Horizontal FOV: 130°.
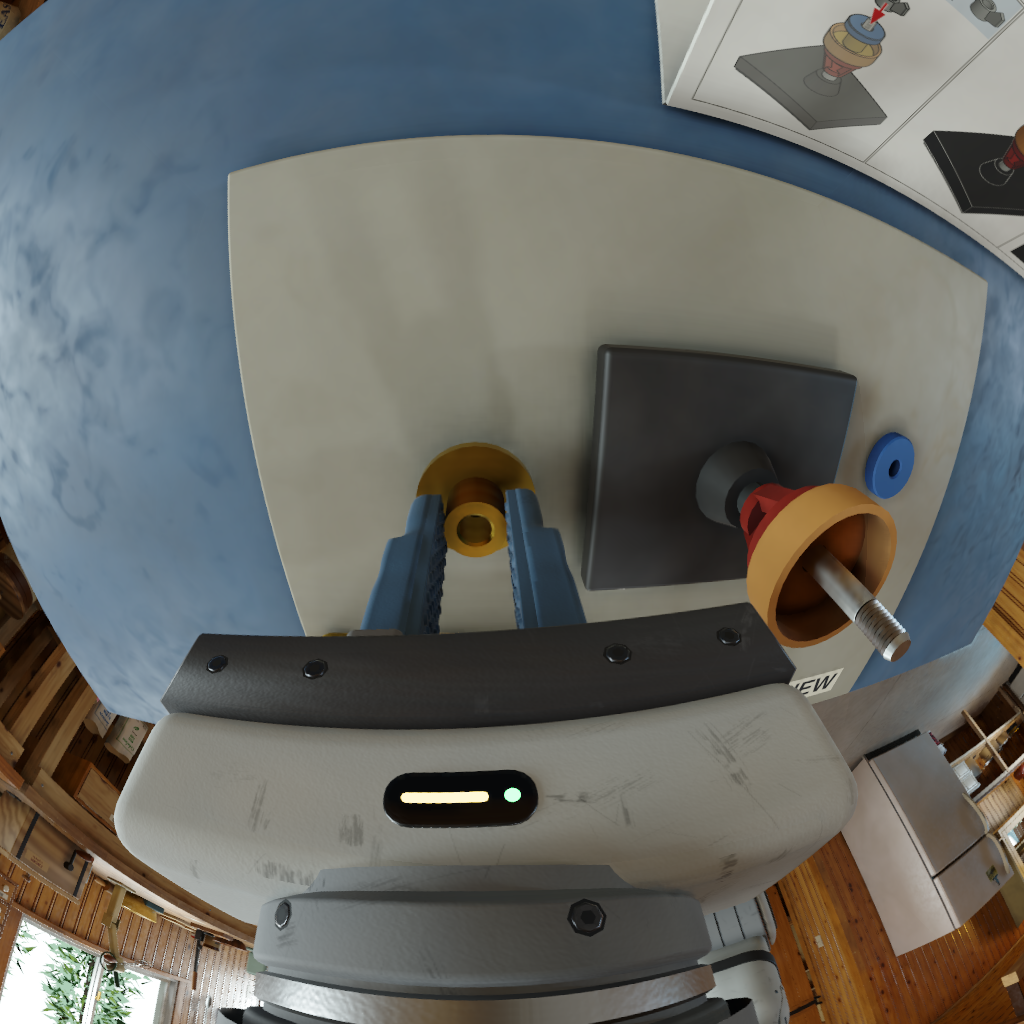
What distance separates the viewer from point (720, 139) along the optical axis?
0.450 feet

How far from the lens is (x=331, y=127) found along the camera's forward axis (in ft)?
0.421

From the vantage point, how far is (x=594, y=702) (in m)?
0.062

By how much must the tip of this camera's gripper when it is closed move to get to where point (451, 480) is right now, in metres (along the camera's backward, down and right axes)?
(-0.005, -0.013, -0.010)

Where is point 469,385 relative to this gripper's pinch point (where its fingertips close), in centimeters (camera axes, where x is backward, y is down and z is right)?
(-1.2, -5.2, -0.4)

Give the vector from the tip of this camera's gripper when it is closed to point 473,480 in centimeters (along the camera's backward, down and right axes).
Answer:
(-0.2, -1.3, -0.1)

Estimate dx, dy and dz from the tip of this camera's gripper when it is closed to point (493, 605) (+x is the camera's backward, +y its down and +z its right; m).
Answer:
(-0.064, 0.046, 0.004)

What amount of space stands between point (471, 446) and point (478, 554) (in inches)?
1.54

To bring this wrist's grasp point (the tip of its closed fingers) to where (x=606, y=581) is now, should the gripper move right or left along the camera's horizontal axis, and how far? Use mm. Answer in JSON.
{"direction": "right", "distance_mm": 56}

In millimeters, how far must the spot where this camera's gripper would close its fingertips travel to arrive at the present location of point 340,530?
78

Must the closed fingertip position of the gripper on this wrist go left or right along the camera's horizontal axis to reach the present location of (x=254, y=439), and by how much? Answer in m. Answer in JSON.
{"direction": "left", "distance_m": 0.102}

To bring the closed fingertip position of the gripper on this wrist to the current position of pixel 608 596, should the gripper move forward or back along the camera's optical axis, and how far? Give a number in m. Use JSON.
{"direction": "forward", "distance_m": 0.067}

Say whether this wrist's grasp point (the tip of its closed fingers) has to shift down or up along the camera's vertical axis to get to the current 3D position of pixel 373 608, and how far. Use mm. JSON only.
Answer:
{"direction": "down", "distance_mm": 21}

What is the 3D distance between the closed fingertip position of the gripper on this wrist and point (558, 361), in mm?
70

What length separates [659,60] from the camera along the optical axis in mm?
119

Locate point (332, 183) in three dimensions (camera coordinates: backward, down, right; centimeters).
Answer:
(-13.2, -12.6, -6.9)

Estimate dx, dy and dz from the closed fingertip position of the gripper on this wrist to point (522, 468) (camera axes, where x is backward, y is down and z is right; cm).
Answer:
(-0.5, -1.8, 1.7)

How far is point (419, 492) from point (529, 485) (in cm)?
4.2

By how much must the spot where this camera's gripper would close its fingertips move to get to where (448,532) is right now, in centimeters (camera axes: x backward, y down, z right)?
(0.9, 0.6, -0.9)

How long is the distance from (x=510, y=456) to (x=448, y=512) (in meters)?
0.032
